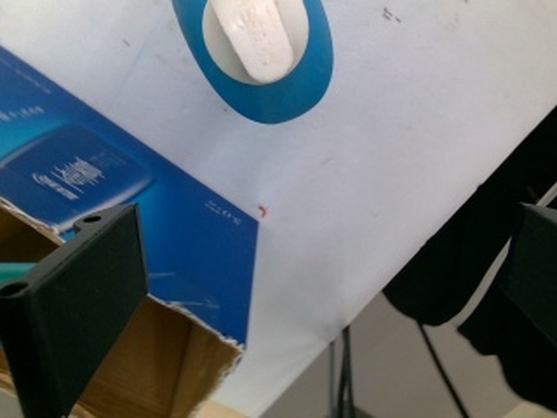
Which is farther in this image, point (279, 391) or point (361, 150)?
point (279, 391)

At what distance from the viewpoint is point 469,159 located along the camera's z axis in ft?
1.073

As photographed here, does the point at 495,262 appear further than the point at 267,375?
No

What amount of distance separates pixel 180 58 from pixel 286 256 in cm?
19.4

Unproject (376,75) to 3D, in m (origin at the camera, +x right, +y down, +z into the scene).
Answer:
(0.079, -0.107, 0.301)

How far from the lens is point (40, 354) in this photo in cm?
6.2

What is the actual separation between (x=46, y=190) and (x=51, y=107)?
4.05 inches

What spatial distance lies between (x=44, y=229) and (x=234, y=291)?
103 mm

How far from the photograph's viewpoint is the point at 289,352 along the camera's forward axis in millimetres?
403

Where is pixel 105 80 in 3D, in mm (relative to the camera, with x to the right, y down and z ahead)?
(-136, -100, 300)

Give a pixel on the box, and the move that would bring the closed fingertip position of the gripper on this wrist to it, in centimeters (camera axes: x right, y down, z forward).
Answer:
(98, 185), offset (-11.7, -2.1, 10.7)

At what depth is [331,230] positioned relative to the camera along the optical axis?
0.351 meters

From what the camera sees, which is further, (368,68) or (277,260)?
(277,260)

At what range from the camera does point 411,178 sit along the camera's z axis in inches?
13.10

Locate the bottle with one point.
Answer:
[305, 82]

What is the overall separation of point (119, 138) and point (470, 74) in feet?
0.929

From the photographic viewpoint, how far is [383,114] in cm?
31.2

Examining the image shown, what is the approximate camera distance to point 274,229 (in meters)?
0.348

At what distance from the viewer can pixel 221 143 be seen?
1.047 feet
